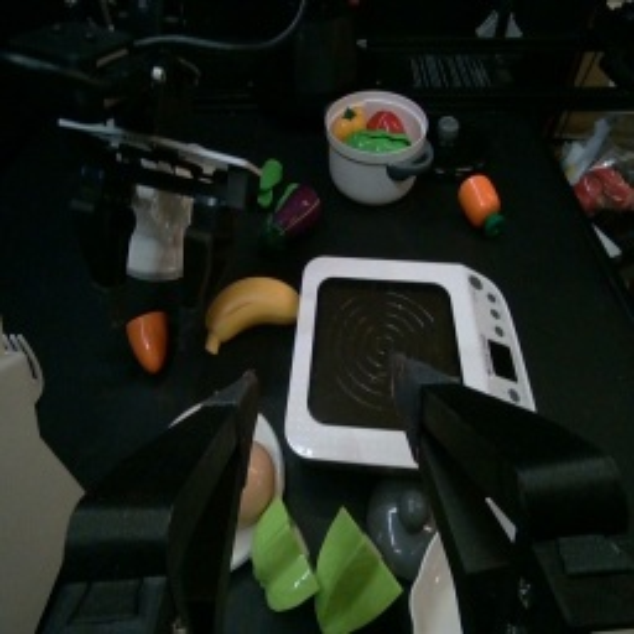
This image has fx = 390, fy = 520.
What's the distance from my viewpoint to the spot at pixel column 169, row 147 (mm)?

274 mm

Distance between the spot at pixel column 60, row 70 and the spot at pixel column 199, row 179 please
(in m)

0.095 m

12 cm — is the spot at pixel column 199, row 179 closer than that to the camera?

no

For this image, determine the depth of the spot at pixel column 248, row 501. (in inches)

10.5 in

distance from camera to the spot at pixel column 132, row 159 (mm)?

280 mm

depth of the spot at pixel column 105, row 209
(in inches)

11.1 in

